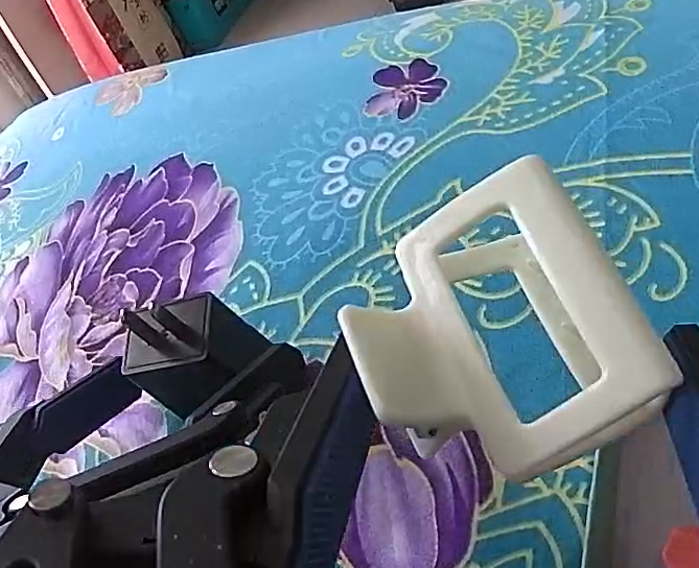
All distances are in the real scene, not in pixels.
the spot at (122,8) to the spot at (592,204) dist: 138 cm
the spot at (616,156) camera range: 23 cm
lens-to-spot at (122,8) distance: 131 cm
